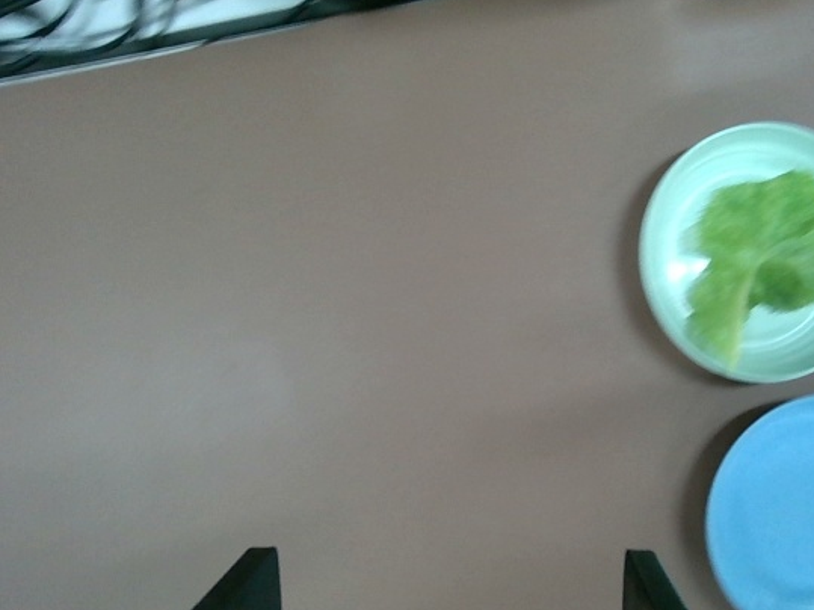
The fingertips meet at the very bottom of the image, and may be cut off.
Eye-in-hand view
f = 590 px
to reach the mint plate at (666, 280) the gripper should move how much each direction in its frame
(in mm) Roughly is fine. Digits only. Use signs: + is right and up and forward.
[+149, +100, +301]

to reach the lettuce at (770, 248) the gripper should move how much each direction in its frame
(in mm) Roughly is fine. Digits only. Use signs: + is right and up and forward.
[+230, +124, +301]

